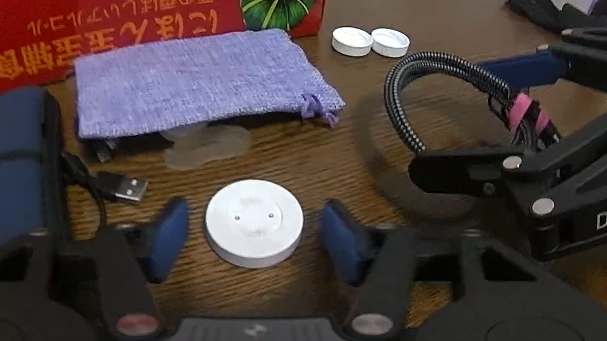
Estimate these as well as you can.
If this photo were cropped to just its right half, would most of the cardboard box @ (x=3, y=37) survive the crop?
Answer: no
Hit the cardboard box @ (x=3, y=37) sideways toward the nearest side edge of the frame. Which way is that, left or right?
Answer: left
